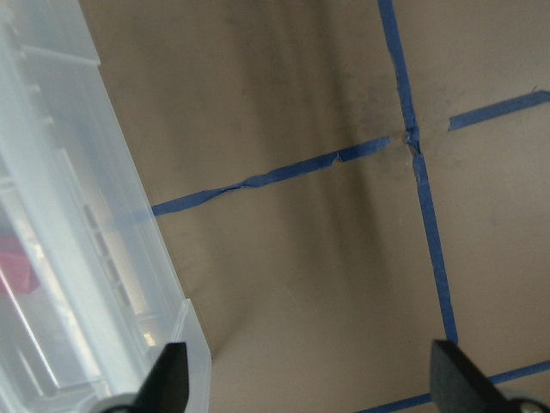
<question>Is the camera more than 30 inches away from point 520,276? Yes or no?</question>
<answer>No</answer>
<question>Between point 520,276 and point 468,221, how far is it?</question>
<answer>2.8 inches</answer>
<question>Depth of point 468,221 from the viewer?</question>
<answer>12.7 inches</answer>
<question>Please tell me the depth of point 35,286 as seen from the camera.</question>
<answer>12.0 inches</answer>
